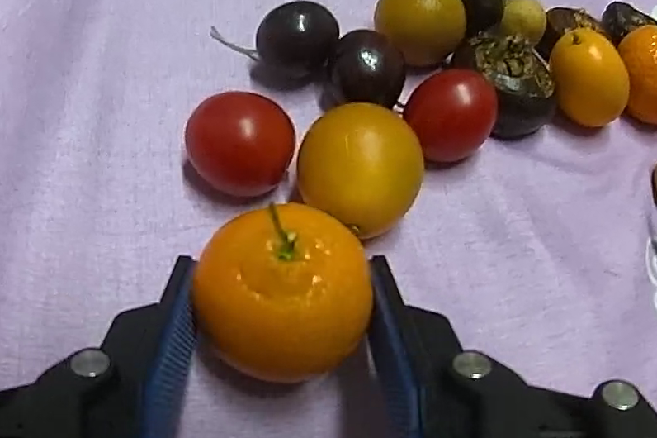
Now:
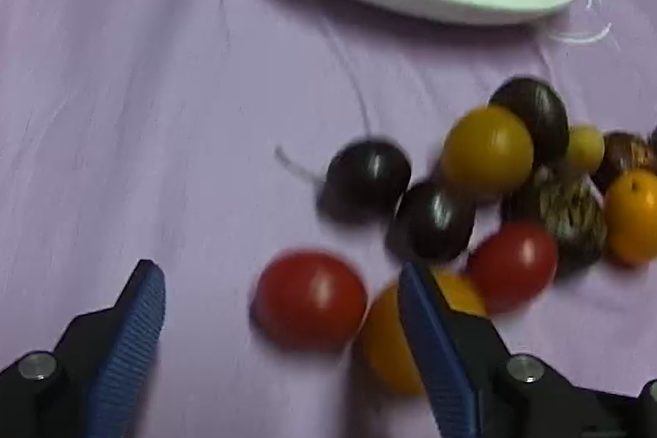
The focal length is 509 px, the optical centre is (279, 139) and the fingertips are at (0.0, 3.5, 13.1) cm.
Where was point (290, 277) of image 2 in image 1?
[216, 116]
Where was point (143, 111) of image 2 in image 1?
[89, 6]
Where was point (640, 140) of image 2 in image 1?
[586, 15]
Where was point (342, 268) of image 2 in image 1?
[268, 107]
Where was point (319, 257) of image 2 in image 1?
[245, 97]
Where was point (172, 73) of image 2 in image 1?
out of view
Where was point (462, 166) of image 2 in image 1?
[392, 24]
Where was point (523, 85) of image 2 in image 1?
out of view
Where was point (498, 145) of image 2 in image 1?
[426, 2]
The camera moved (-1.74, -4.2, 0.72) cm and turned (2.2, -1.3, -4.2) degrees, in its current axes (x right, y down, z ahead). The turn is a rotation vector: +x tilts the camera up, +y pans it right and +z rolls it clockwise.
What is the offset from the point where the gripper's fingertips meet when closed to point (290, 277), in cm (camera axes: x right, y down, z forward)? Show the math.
Match in image 1: (216, 116)
Lens distortion: small
With the camera's turn undone = (216, 116) rotated by (-2.2, 1.3, 4.2) degrees = (229, 131)
Disparity in y = 131 - 277 = -146 px
Pixels from centre = 131 - 139 = -8 px
Depth = (focal length * move down - pixels from centre * move ahead) / disparity = (509 * (-4.2) - (-8) * 0.72) / (-146) = (-2137.8 - (-5.76)) / (-146) = -2132.04 / (-146) = 14.6 cm
Right of the camera = (x - centre x) * depth / focal length = (290 - 279) * 14.6 / 509 = 0.3 cm
Down from the camera = (y - centre y) * depth / focal length = (277 - 139) * 14.6 / 509 = 4.0 cm
From the fingertips = (right, down, depth) - fingertips = (0.3, 4.0, 14.6) - (0.0, 3.5, 13.1) = (0.3, 0.5, 1.5) cm
Is that point where the fingertips would close? maybe
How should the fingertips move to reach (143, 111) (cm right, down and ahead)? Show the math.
Match in image 1: (89, 6)
Lens distortion: too large to triangulate
Estimated depth ≈ 19.9 cm
Right of the camera = (x - centre x) * depth / focal length = (143 - 279) * 19.9 / 509 = -5.3 cm
Down from the camera = (y - centre y) * depth / focal length = (111 - 139) * 19.9 / 509 = -1.1 cm
From the fingertips = (right, down, depth) - fingertips = (-5.3, -1.1, 19.9) - (0.0, 3.5, 13.1) = (-5.3, -4.6, 6.8) cm
Is that point where the fingertips would close? no
